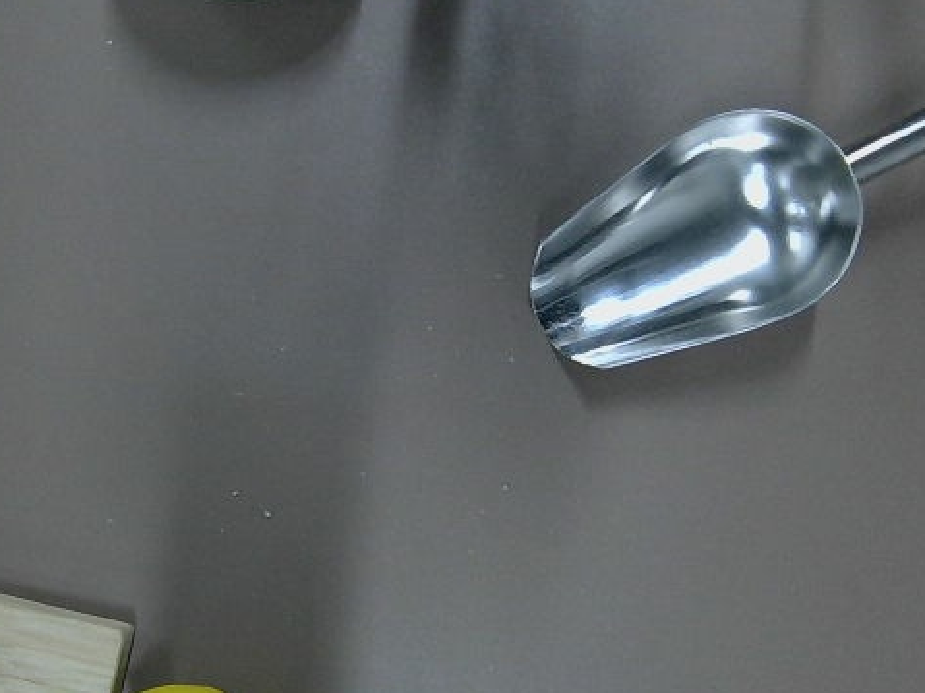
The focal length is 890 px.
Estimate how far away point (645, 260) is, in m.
0.420
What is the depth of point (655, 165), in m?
0.414
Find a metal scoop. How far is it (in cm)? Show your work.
Position in the image: (705, 237)
Edge pixels: (738, 111), (798, 311)
Span in the image = √((798 − 738)² + (311 − 111)²) = 209 px
True span ≈ 9.5 cm
Distance = focal length × true span / span in the image = 890 × 9.5 / 209 = 40.5 cm
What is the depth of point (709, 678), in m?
0.423
